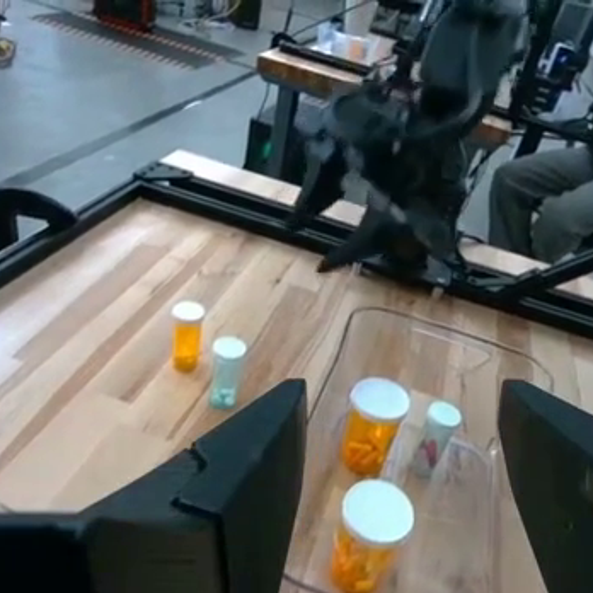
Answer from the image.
Question: What's the spacing between the jaw tips and the white cap at (x=377, y=508)?
A: 253 millimeters
B: 45 millimeters
C: 142 millimeters
D: 80 millimeters
Answer: A: 253 millimeters

